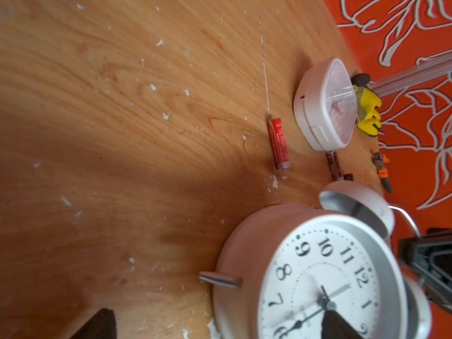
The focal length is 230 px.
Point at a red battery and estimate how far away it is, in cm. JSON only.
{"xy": [279, 144], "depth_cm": 22.7}
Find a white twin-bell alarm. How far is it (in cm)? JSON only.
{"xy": [300, 278], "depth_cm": 13.9}
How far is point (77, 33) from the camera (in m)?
0.114
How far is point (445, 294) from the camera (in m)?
0.167
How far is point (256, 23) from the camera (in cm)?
24.2
